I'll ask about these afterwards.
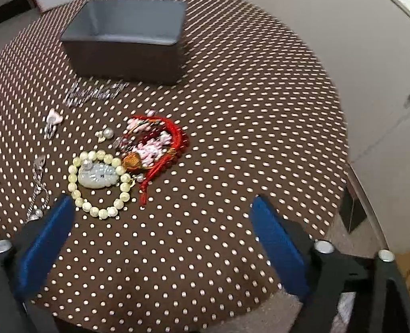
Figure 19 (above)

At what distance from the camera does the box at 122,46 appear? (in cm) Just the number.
25.3
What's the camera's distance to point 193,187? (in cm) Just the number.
26.5
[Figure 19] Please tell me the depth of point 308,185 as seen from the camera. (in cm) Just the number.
27.8
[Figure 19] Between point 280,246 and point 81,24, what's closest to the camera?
point 280,246
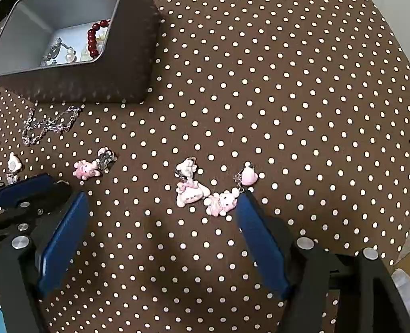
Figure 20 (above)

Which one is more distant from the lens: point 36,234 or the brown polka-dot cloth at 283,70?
brown polka-dot cloth at 283,70
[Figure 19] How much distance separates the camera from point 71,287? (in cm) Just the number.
20.6
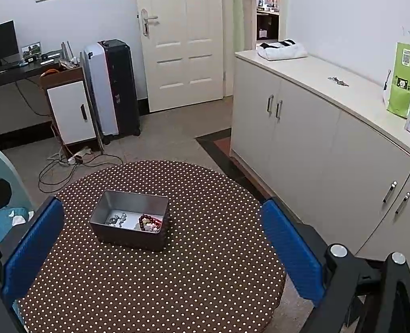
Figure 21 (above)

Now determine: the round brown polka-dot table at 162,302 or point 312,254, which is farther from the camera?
round brown polka-dot table at 162,302
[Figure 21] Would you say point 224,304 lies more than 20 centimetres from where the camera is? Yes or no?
Yes.
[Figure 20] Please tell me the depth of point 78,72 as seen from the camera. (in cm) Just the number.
14.8
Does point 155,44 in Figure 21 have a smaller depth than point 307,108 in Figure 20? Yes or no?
No.
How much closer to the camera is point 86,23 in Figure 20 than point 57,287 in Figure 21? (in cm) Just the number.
16.8
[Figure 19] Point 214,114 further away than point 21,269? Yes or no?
Yes.
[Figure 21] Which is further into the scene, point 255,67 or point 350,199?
point 255,67
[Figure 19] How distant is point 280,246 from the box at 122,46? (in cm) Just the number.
26.7
